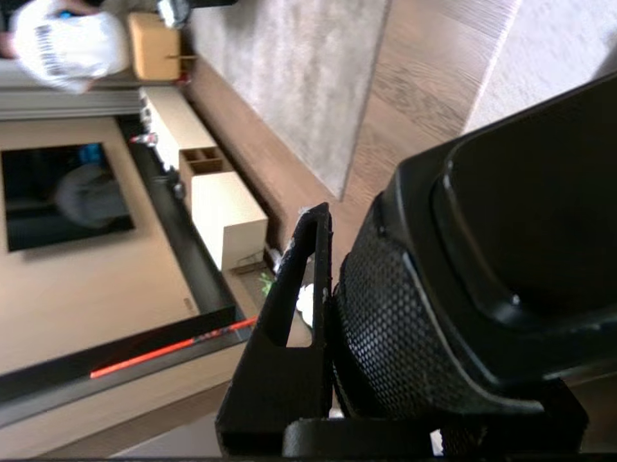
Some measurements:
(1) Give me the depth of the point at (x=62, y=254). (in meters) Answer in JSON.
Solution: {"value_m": 2.83}
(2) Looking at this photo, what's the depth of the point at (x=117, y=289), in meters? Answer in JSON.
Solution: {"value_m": 2.68}
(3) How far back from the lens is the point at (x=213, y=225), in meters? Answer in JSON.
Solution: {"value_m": 2.94}
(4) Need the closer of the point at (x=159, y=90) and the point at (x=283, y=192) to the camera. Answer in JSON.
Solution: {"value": "point at (x=283, y=192)"}
